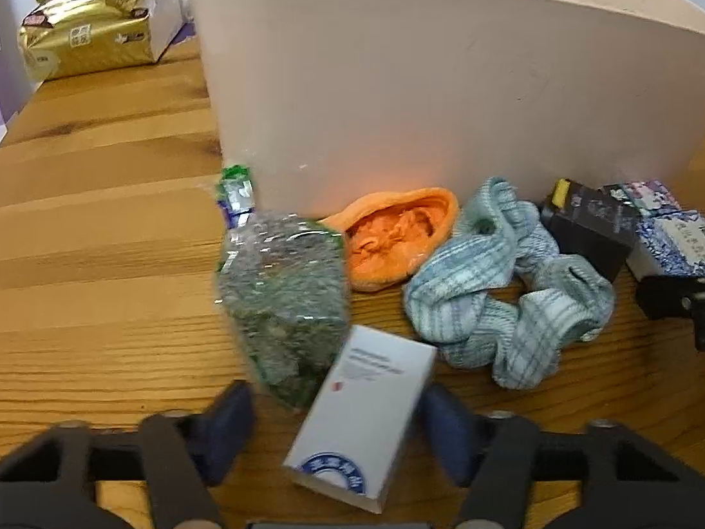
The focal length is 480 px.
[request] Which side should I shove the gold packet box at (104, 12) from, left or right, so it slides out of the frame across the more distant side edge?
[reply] Left.
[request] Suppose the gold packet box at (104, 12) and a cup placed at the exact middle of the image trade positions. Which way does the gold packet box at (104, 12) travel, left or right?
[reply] Right.
